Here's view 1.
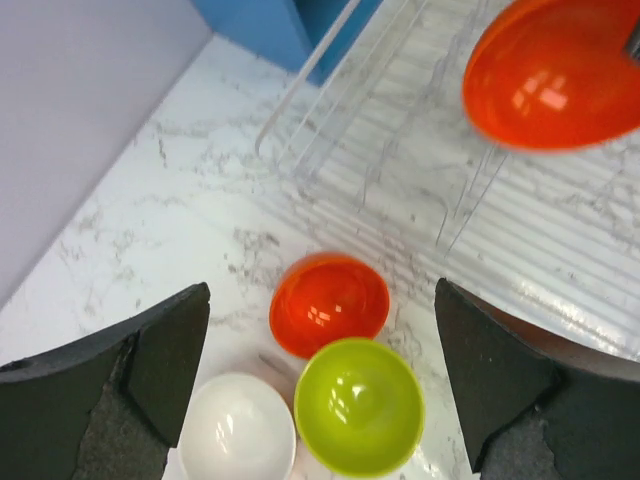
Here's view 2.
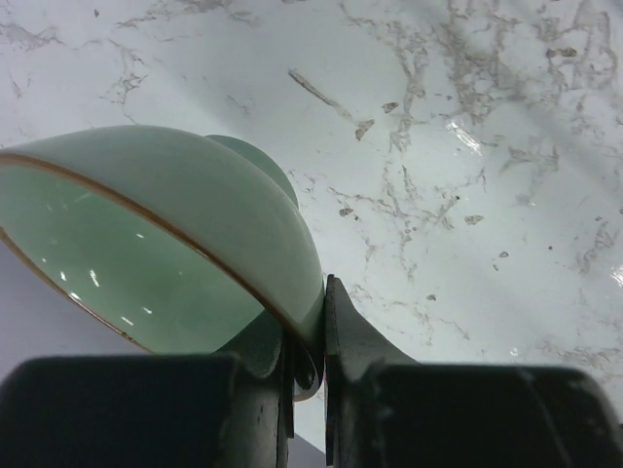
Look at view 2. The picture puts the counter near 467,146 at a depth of 223 mm.
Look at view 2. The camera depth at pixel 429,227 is 260 mm.
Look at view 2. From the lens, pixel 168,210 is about 85 mm away.
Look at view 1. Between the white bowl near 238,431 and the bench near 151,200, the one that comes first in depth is the white bowl.
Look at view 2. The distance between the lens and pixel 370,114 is 231 mm.
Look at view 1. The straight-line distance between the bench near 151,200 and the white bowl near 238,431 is 304 mm.
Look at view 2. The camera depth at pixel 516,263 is 254 mm.
